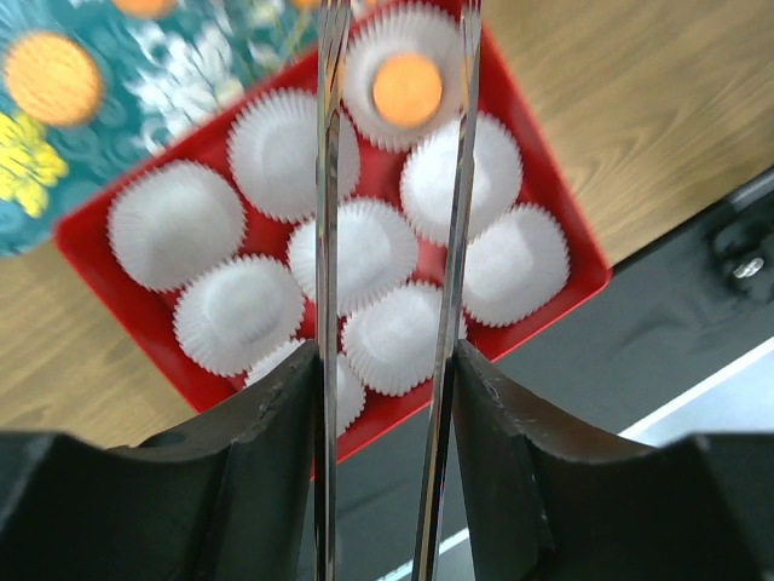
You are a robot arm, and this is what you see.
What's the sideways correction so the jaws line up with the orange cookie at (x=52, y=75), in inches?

Measured left/right from the fingertips, the orange cookie at (x=52, y=75) sits 7.3in to the left.

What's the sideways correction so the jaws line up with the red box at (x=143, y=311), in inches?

Measured left/right from the fingertips, the red box at (x=143, y=311) sits 5.6in to the left.

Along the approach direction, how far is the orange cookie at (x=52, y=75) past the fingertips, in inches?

Looking down the gripper's axis, the fingertips are behind the orange cookie at (x=52, y=75) by 7.1in.

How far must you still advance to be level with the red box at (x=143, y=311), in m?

Measured along the approach axis, the fingertips are short of the red box at (x=143, y=311) by 0.086m.

